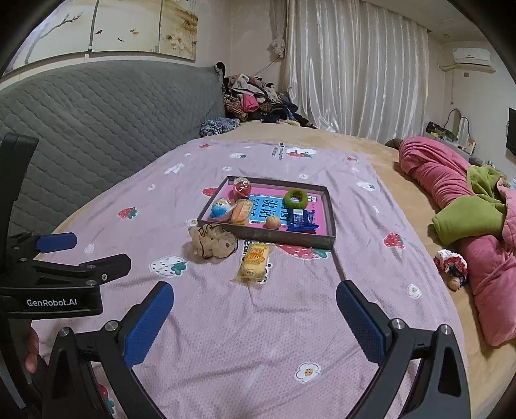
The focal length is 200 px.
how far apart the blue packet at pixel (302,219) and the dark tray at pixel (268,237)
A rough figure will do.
about 9 centimeters
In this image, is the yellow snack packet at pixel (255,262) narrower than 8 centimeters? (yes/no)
yes
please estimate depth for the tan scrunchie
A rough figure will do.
about 35 centimeters
